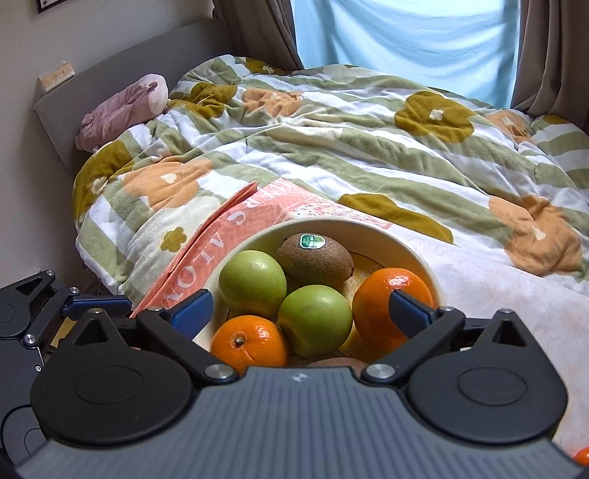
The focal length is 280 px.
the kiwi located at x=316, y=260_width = 2.5 inches
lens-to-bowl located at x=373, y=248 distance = 9.7 inches
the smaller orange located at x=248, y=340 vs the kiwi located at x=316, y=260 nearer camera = the smaller orange
